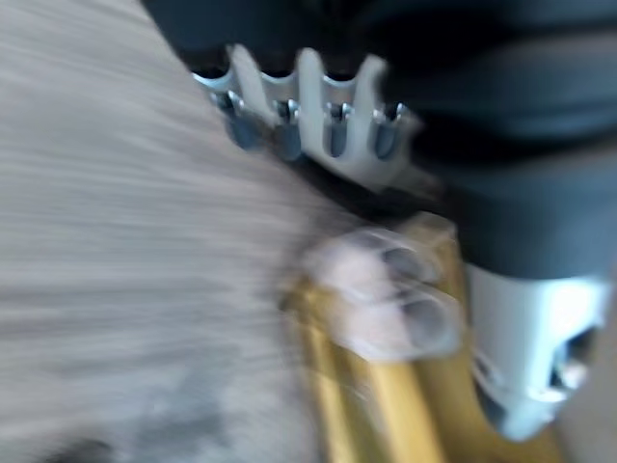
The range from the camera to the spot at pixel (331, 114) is 18 cm.
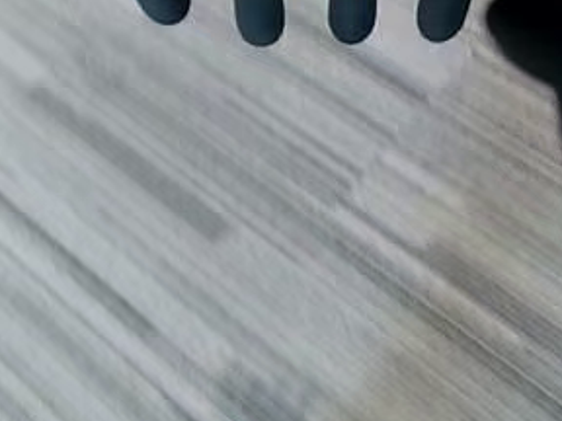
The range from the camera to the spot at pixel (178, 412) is 57 cm.
